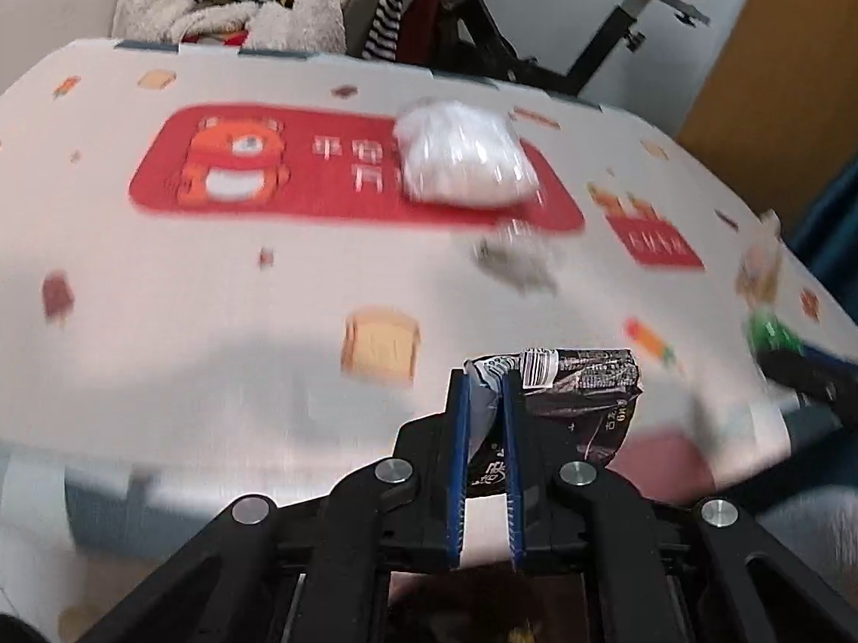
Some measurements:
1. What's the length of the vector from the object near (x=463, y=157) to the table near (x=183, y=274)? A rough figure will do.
21 centimetres
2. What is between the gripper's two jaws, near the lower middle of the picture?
It is a crumpled, dark wrapper with pale printing and a barcode.
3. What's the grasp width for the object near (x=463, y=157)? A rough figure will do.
10 centimetres
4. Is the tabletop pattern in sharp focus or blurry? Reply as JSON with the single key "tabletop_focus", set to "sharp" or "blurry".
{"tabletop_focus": "blurry"}
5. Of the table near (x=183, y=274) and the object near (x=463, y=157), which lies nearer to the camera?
the table
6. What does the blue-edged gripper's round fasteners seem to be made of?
Silvery metal
